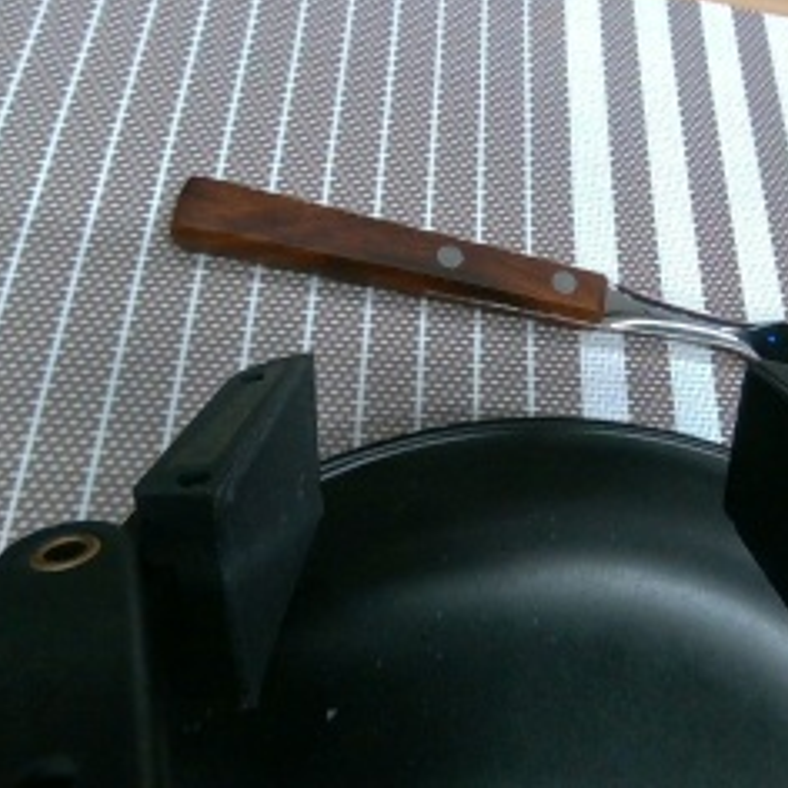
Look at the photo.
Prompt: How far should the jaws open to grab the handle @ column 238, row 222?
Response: 1.3 cm

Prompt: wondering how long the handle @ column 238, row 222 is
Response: 9.7 cm

